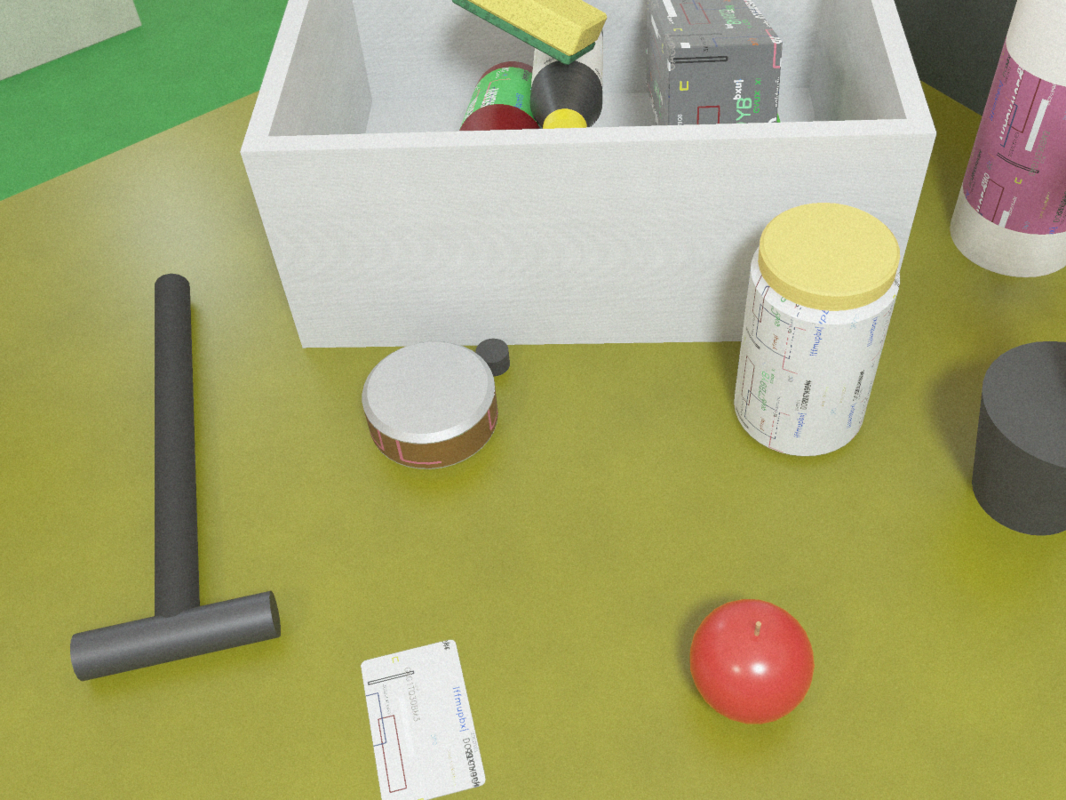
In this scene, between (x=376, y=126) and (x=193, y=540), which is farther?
(x=376, y=126)

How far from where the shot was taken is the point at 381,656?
2.062 feet

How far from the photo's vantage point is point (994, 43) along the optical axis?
1.023m

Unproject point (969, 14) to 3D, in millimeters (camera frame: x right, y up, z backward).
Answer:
(403, 355, -1030)

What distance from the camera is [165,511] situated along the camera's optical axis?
0.670m

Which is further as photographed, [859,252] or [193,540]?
[193,540]

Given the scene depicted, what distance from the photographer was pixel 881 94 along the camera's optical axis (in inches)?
27.40

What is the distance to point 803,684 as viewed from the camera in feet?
1.837

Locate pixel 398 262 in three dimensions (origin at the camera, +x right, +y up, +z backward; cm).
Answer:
(-8.7, 8.8, -72.0)

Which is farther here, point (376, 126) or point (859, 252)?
point (376, 126)

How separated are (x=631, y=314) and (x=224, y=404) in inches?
11.08

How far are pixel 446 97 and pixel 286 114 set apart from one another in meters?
0.281

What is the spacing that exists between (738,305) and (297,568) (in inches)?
12.97

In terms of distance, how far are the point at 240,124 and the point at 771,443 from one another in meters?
0.548

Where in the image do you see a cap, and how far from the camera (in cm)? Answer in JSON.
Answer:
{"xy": [495, 355], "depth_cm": 75.1}

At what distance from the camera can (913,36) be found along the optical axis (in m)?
1.097

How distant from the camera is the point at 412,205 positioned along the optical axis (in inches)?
26.87

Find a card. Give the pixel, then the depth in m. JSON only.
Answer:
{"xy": [421, 724], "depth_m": 0.601}

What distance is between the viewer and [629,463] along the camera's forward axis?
70.5 cm
